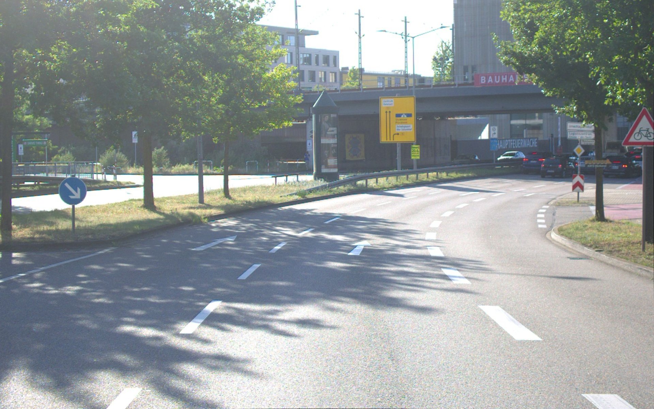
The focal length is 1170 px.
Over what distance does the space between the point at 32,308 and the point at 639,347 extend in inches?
263

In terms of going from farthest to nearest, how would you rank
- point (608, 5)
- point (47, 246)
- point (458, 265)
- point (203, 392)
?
point (608, 5) → point (47, 246) → point (458, 265) → point (203, 392)

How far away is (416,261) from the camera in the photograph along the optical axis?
71.0ft

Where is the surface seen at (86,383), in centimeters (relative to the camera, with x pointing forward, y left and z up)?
(867, 177, -135)

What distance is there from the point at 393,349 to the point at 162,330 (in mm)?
2445

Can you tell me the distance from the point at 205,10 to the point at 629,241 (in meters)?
17.9

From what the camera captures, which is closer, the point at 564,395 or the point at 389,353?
the point at 564,395

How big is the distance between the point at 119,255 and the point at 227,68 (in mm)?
16982

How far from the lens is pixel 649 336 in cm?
1172

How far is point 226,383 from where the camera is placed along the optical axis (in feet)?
28.7

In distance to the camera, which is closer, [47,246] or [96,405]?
[96,405]

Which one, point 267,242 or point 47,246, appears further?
point 267,242

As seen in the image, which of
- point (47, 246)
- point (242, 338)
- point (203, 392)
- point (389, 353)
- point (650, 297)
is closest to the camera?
point (203, 392)

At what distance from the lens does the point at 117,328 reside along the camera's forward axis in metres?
11.8

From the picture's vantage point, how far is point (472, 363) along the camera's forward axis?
9913mm

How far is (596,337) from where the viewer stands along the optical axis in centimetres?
1167

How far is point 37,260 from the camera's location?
2003 cm

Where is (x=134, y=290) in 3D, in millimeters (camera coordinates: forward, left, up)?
(15493, 2522, -1185)

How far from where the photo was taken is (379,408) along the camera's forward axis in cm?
789

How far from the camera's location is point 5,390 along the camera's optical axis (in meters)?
8.36

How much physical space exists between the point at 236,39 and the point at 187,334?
3001 cm

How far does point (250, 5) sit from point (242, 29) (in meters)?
0.85

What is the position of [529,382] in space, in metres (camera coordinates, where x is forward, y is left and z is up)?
(8.93, -1.57, -1.38)
